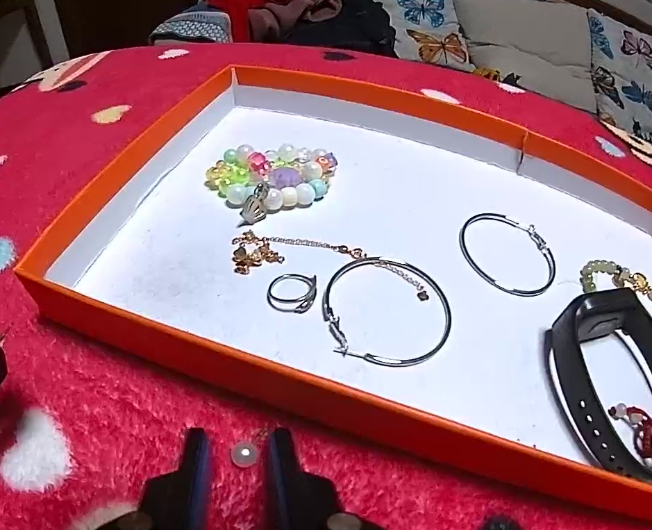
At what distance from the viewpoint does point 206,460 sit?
9.8 cm

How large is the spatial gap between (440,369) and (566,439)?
2.21 inches

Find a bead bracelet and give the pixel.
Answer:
[276,178]

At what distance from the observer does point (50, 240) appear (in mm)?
136

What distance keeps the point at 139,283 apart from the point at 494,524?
0.510ft

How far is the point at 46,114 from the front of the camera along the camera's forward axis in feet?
0.953

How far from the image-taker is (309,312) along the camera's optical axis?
6.04 inches

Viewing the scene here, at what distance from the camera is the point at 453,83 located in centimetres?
34.3

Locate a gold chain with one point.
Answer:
(276,246)

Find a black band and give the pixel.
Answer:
(609,383)

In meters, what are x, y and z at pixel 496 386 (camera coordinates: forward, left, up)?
(0.139, -0.062, -0.040)

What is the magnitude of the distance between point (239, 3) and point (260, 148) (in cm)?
118.6

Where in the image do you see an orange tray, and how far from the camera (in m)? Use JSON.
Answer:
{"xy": [129, 315], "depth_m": 0.110}

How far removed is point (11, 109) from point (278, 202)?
330 millimetres

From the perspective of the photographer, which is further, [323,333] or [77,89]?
[77,89]

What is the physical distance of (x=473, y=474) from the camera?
0.118 metres

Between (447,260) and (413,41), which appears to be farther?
(413,41)

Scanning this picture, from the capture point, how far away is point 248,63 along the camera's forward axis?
0.348 metres

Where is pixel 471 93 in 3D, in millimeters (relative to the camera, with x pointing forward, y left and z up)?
(331, -129, 149)

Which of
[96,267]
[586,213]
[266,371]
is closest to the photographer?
[266,371]

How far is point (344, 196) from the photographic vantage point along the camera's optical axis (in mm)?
202

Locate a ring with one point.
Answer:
(291, 291)
